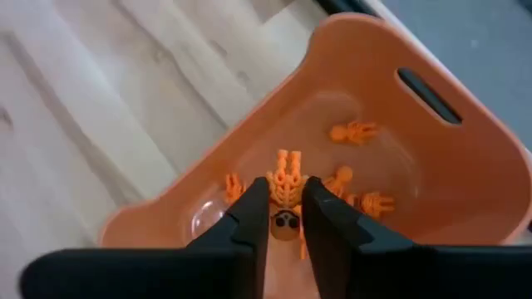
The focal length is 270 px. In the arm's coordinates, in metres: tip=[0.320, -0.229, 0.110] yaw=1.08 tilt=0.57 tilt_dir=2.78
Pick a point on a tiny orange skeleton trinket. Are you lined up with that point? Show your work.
Tiny orange skeleton trinket: at (355, 133)
Spot straight below the gripper: (289, 194)
Error right in the image ≈ 0.052 m
Error up in the image ≈ 0.049 m
Image right, in the arm's axes = (cos(yaw), sin(yaw)) = (cos(1.08), sin(1.08)) = (0.471, 0.882)
Image up, in the arm's axes = (-sin(yaw), cos(yaw)) = (-0.882, 0.471)
Move = error right × image right + error up × image up = 0.052 × (0.471, 0.882) + 0.049 × (-0.882, 0.471) = (-0.019, 0.069) m
New position = tip + move = (0.320, -0.229) + (-0.019, 0.069) = (0.301, -0.160) m
Length of the move = √((-0.019)² + 0.069²) = 0.072 m
Lined up (within 0.02 m)? 0.072 ≥ 0.02, so no
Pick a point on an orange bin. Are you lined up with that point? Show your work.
Orange bin: at (451, 167)
Spot straight below the gripper: (289, 194)
Error right in the image ≈ 0.101 m
Error up in the image ≈ 0.019 m
Image right, in the arm's axes = (cos(yaw), sin(yaw)) = (cos(1.08), sin(1.08)) = (0.471, 0.882)
Image up, in the arm's axes = (-sin(yaw), cos(yaw)) = (-0.882, 0.471)
Move = error right × image right + error up × image up = 0.101 × (0.471, 0.882) + 0.019 × (-0.882, 0.471) = (0.031, 0.098) m
New position = tip + move = (0.320, -0.229) + (0.031, 0.098) = (0.351, -0.131) m
Length of the move = √(0.031² + 0.098²) = 0.103 m
Lined up (within 0.02 m)? 0.103 ≥ 0.02, so no
